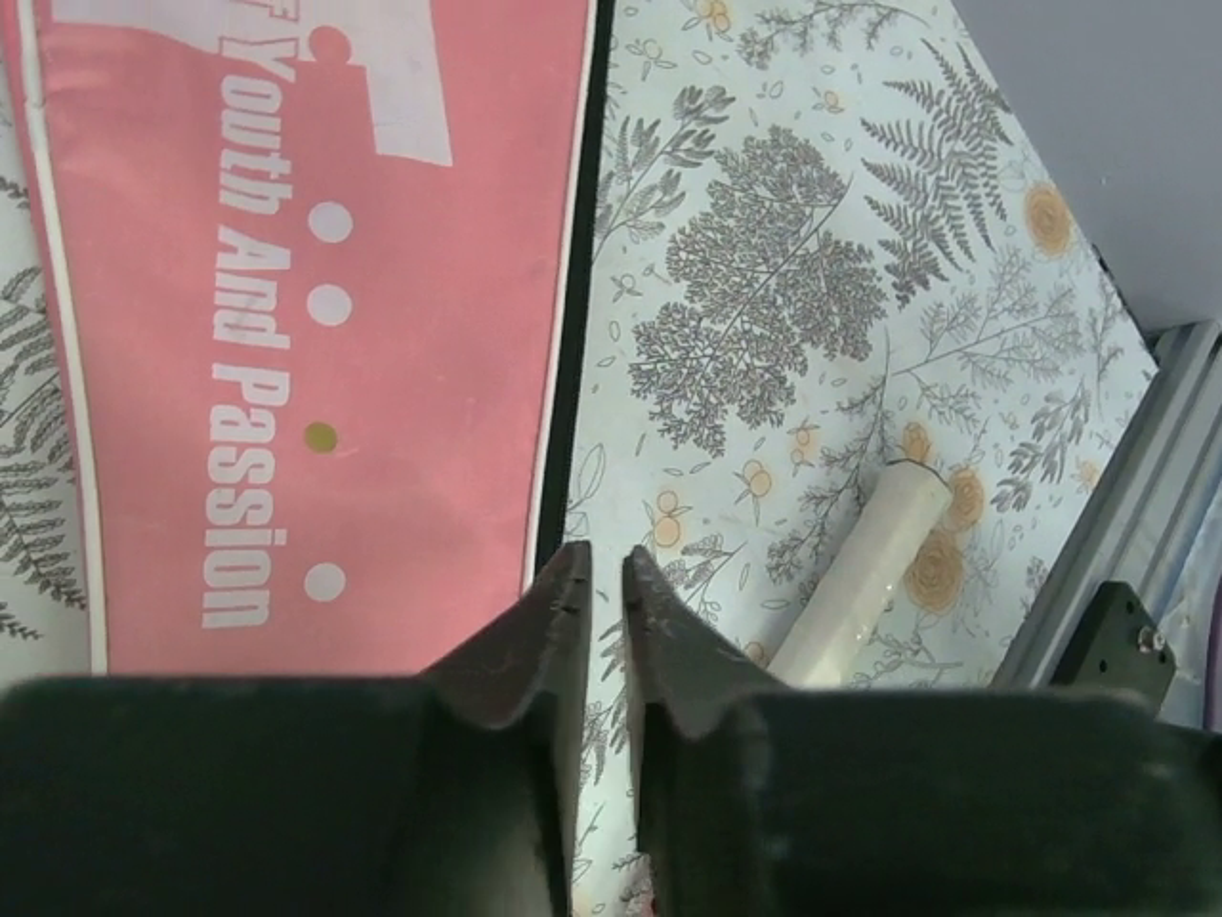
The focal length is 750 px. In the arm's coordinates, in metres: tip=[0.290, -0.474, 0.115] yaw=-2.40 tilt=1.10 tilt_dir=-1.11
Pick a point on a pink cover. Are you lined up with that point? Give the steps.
Pink cover: at (308, 220)
Spot straight below the gripper: (477, 568)
Error right in the picture ≈ -0.055 m
Error up in the picture ≈ 0.094 m
Picture right, in the arm's axes = (cos(yaw), sin(yaw)) = (cos(-2.40), sin(-2.40)) = (-0.737, -0.675)
Picture up, in the arm's axes = (-sin(yaw), cos(yaw)) = (0.675, -0.737)
Move = error right × picture right + error up × picture up = -0.055 × (-0.737, -0.675) + 0.094 × (0.675, -0.737) = (0.104, -0.032) m
Goal = tip + move = (0.290, -0.474) + (0.104, -0.032) = (0.394, -0.506) m
Distance to move = √(0.104² + (-0.032)²) = 0.109 m
Lined up (within 0.02 m)? 0.109 ≥ 0.02, so no
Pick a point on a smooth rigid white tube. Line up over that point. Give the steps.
Smooth rigid white tube: at (909, 501)
Spot straight below the gripper: (477, 568)
Error right in the picture ≈ 0.175 m
Error up in the picture ≈ 0.031 m
Picture right, in the arm's axes = (cos(yaw), sin(yaw)) = (cos(-2.40), sin(-2.40)) = (-0.737, -0.675)
Picture up, in the arm's axes = (-sin(yaw), cos(yaw)) = (0.675, -0.737)
Move = error right × picture right + error up × picture up = 0.175 × (-0.737, -0.675) + 0.031 × (0.675, -0.737) = (-0.108, -0.141) m
Goal = tip + move = (0.290, -0.474) + (-0.108, -0.141) = (0.182, -0.615) m
Distance to move = √((-0.108)² + (-0.141)²) = 0.178 m
Already lined up (within 0.02 m)? 0.178 ≥ 0.02, so no
